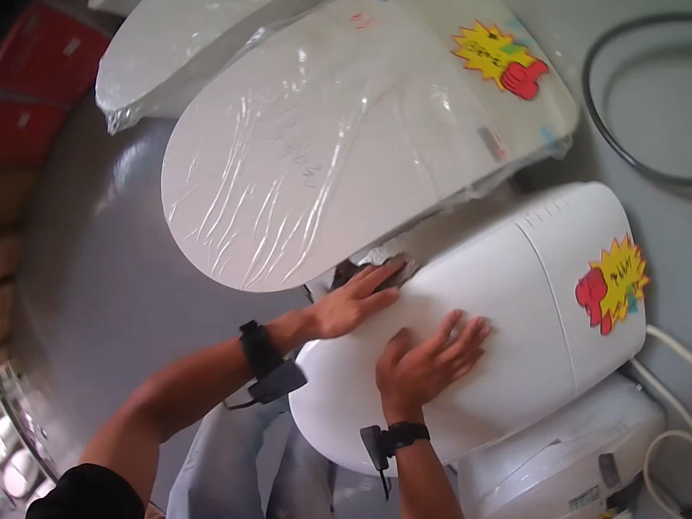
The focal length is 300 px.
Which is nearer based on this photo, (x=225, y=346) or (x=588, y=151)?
(x=225, y=346)

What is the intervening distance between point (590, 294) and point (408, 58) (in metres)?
0.461

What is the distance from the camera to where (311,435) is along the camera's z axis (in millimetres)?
488

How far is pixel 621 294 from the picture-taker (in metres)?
0.345

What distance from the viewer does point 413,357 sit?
1.235ft

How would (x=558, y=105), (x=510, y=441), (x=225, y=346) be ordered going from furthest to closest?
(x=510, y=441) > (x=558, y=105) > (x=225, y=346)

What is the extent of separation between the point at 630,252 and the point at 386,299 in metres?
0.420

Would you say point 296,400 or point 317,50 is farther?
point 296,400

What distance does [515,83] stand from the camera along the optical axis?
1.197 feet

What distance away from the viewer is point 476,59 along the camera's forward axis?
14.38 inches

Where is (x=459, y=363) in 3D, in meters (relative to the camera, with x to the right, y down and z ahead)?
(0.157, 0.145, 0.383)

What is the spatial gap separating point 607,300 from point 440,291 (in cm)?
29.4

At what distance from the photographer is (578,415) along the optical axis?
0.474 meters

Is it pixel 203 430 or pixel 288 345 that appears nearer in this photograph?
pixel 288 345

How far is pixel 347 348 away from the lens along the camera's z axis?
0.453m

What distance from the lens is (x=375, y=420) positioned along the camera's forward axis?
466 millimetres

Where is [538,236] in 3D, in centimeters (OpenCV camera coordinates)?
(27.7, -4.1, 37.4)

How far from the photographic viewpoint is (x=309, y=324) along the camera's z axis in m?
0.364

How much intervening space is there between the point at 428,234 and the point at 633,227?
0.517 m

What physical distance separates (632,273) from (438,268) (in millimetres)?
353

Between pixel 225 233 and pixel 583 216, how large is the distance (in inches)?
21.92

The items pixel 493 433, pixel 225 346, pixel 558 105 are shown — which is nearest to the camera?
pixel 225 346

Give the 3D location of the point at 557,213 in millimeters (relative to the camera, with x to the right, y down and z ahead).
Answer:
(310, -79, 367)
